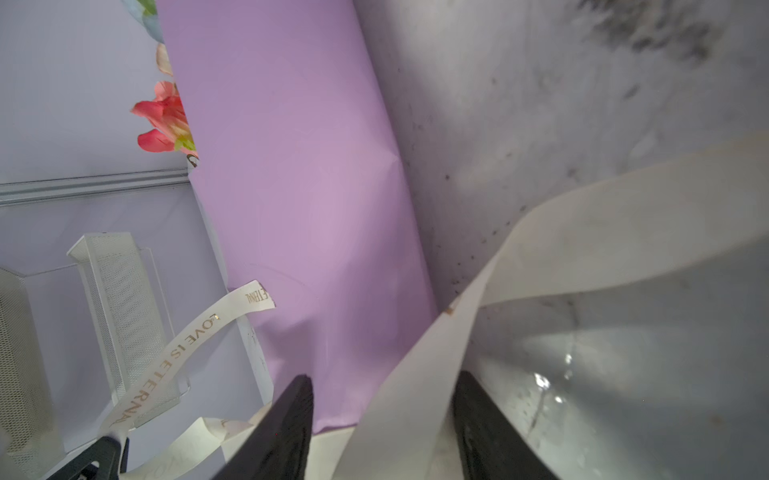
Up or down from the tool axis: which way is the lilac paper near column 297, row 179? Go up.
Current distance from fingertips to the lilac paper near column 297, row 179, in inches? Around 3.1 inches, I'd say.
